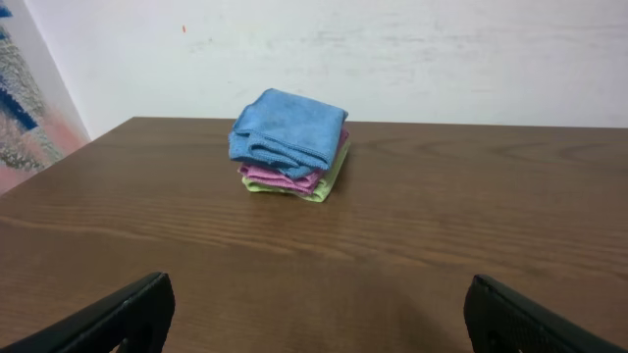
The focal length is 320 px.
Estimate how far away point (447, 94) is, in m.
0.597
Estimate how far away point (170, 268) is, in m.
0.325
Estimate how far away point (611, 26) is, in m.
0.495
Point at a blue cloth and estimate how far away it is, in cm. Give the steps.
Pixel: (285, 136)
Opposite edges: (238, 118), (335, 150)
Span in pixels = √((335 - 238)² + (150 - 118)²) = 102 px
True span ≈ 12.7 cm
Distance = focal length · true span / span in pixels = 320 · 12.7 / 102 = 39.8 cm
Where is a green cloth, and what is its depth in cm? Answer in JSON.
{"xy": [256, 186], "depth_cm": 42.6}
